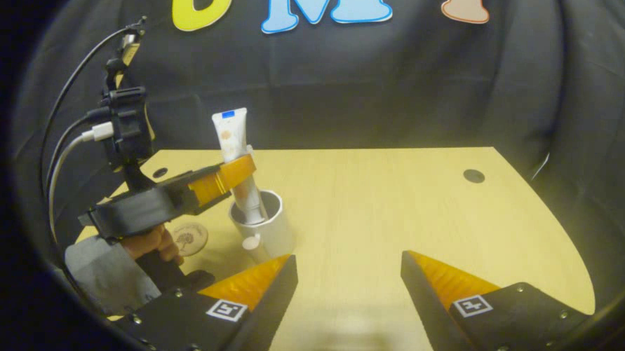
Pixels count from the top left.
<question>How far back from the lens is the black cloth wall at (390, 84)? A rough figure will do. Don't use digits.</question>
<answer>forty-eight centimetres</answer>
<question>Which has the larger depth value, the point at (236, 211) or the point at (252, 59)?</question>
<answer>the point at (252, 59)</answer>
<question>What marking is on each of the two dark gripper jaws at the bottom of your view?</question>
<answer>Each has a square black-and-white marker on it.</answer>
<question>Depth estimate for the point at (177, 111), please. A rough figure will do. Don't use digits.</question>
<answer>seventy-one centimetres</answer>
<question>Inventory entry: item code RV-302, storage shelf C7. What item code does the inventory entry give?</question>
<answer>RV-302</answer>
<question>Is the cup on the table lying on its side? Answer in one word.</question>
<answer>No</answer>
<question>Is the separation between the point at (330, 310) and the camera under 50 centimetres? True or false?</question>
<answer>true</answer>
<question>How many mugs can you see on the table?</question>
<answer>There is one mug on the table.</answer>
